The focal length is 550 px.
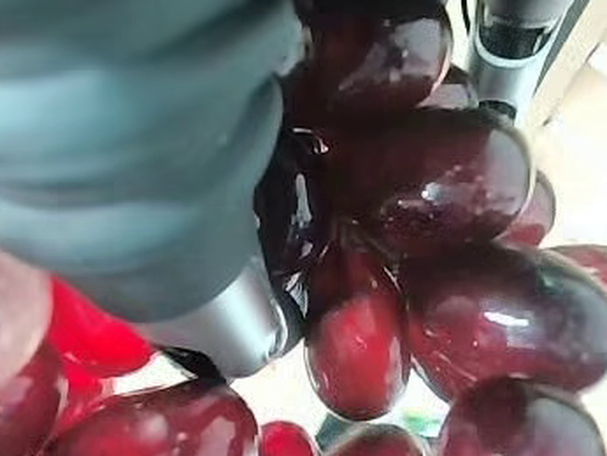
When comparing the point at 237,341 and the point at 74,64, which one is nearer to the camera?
the point at 74,64

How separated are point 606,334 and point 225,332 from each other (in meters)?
0.06

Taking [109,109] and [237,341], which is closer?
[109,109]

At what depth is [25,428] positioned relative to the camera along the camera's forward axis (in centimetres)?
7.5

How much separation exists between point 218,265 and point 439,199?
0.04 meters

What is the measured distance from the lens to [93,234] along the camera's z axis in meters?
0.06

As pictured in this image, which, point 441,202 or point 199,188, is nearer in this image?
point 199,188

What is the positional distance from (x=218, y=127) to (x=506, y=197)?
0.05 meters

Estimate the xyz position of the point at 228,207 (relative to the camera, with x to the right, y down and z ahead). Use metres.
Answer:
(-0.008, -0.002, 0.061)

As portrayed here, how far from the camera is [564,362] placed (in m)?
0.08

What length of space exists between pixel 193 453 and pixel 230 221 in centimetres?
4.0

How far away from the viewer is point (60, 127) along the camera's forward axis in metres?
0.05

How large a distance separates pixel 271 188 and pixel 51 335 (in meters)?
0.04

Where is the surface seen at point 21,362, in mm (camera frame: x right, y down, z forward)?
(-35, 17, 68)

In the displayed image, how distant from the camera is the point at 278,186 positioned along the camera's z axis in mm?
90

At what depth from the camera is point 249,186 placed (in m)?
0.06

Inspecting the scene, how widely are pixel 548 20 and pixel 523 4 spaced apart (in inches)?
0.49

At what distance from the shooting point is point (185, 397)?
0.278 feet

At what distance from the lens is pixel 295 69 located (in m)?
0.08

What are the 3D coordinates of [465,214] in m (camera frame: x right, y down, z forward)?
(0.025, -0.002, 0.085)

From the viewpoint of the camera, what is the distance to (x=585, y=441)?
0.07 metres
